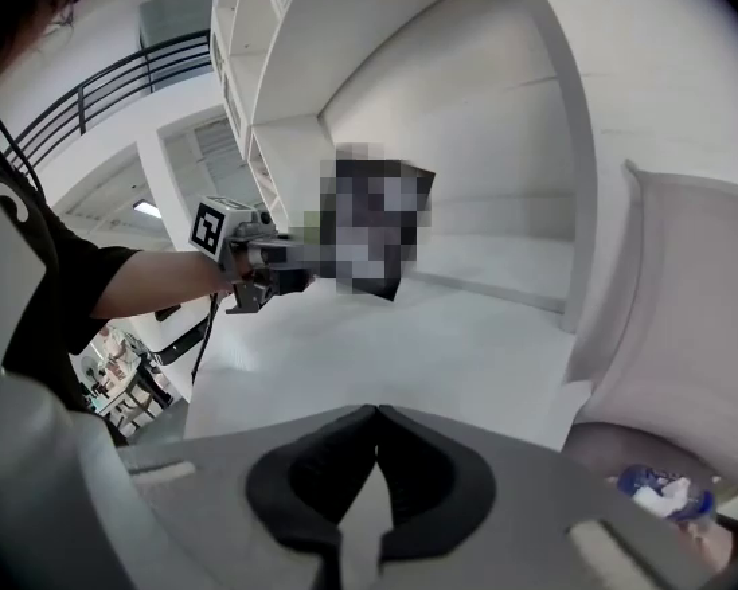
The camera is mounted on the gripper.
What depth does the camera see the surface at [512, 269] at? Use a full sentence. The surface at [512, 269] has a depth from the camera of 22.9cm.
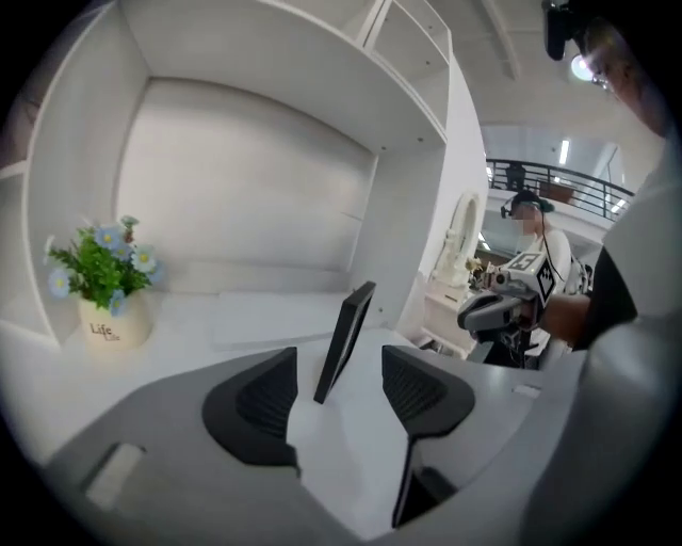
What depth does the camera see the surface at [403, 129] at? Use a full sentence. The surface at [403, 129] has a depth from the camera of 31.3cm.
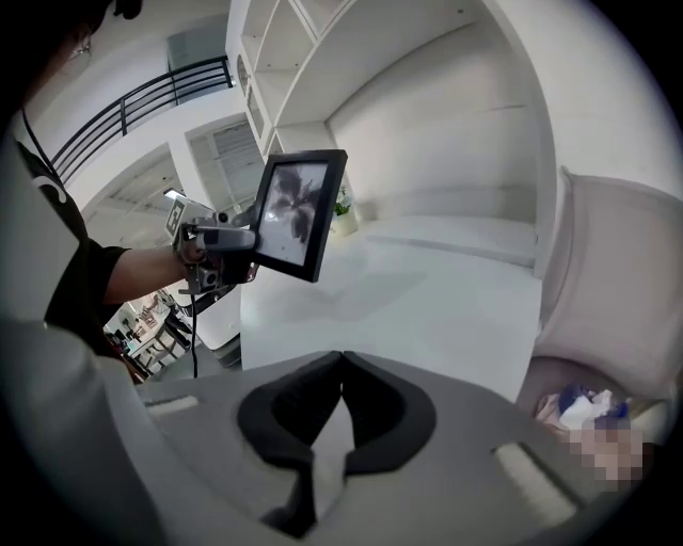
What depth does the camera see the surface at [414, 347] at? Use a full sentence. The surface at [414, 347] has a depth from the camera of 15.1cm.
